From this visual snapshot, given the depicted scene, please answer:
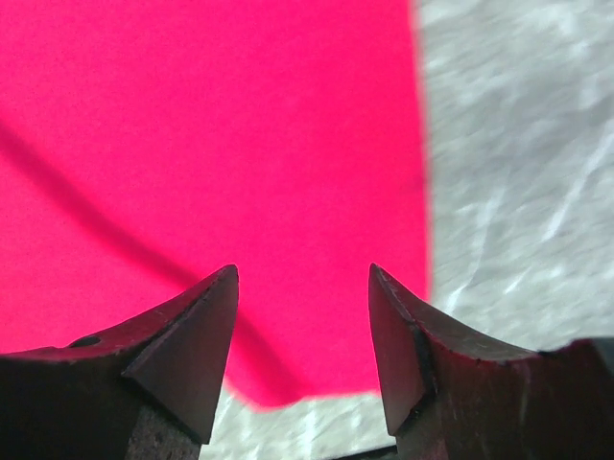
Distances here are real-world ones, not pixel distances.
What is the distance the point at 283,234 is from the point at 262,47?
0.12m

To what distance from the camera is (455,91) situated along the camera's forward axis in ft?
0.74

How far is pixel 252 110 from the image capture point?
231 millimetres

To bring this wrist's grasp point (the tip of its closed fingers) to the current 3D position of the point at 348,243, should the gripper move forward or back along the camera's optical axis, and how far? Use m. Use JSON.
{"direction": "forward", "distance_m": 0.104}

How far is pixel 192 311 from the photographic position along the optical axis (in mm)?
96

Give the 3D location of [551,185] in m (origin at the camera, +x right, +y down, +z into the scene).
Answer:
(0.151, -0.027, 0.238)

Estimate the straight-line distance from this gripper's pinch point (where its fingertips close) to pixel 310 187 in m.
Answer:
0.10

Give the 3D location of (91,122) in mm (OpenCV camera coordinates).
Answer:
(-141, -67, 236)

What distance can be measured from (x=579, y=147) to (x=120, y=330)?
26.5 centimetres

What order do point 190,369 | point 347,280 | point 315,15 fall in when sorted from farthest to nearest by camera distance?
point 347,280 > point 315,15 > point 190,369

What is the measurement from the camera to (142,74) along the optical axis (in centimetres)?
22.7

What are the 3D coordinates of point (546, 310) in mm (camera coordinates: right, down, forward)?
(163, 58, 263)

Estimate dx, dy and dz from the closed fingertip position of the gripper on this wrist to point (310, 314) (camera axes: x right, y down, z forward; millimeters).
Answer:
(2, 44, 120)

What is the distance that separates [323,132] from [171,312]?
16.6 cm

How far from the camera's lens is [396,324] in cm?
9.5

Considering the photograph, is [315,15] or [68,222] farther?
[68,222]

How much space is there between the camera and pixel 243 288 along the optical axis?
266 millimetres

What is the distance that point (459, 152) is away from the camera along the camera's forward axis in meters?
0.23

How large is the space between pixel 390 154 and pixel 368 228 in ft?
0.16

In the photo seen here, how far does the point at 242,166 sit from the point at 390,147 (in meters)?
0.10

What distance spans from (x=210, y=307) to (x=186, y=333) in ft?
0.06

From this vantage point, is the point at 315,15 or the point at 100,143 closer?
the point at 315,15

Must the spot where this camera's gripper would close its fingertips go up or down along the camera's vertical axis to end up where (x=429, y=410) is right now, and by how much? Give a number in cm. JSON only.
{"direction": "down", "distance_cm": 1.6}

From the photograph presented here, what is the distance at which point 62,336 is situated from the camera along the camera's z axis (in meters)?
0.28

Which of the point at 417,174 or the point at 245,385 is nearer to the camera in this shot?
the point at 417,174

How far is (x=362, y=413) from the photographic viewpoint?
0.29 metres

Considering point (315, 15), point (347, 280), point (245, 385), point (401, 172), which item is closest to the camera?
point (315, 15)
